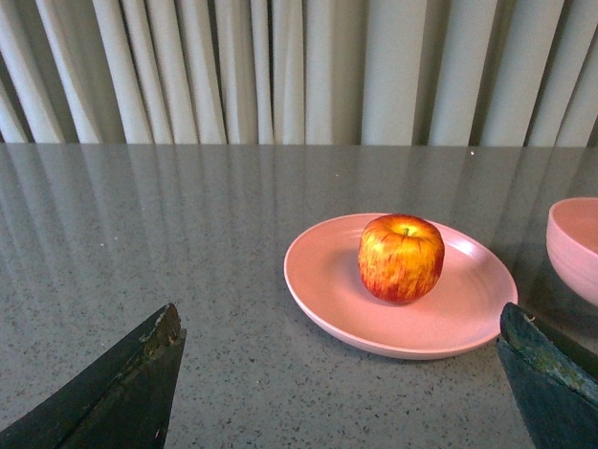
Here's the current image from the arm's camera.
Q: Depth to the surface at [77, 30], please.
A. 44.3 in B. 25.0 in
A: B. 25.0 in
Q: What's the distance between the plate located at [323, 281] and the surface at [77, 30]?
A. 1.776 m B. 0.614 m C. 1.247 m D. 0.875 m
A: B. 0.614 m
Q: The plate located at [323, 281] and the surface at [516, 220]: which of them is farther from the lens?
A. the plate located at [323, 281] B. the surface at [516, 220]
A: B. the surface at [516, 220]
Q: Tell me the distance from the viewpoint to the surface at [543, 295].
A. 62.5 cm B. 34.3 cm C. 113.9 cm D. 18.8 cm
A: B. 34.3 cm
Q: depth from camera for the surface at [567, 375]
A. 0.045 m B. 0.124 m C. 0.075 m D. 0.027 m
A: C. 0.075 m
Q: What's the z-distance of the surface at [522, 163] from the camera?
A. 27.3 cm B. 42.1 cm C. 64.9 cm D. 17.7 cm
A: C. 64.9 cm
